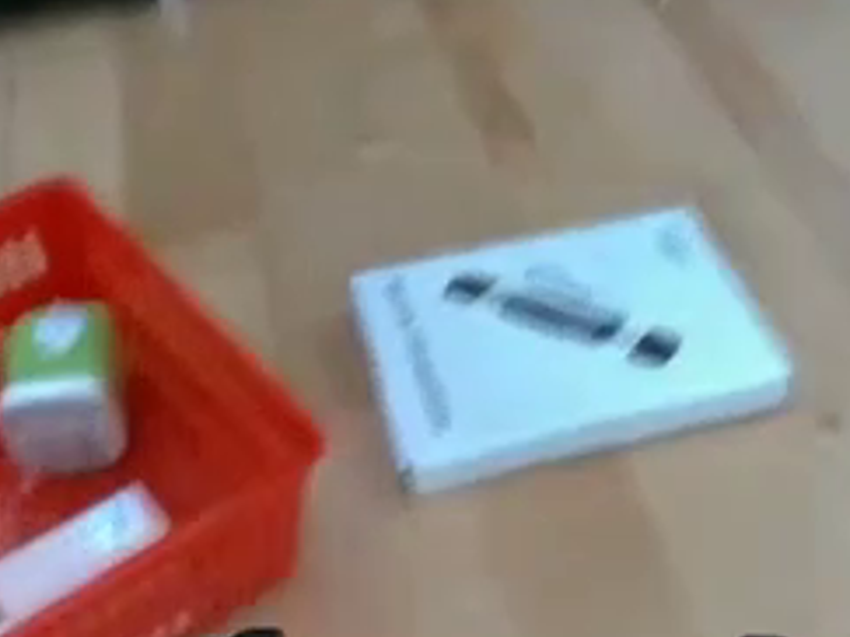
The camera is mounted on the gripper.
Tell me the distance between the camera and the box at (571,341). Answer in millimetres.
Answer: 347 mm
Does the box at (571,341) measure wider than 73 mm across?
Answer: Yep
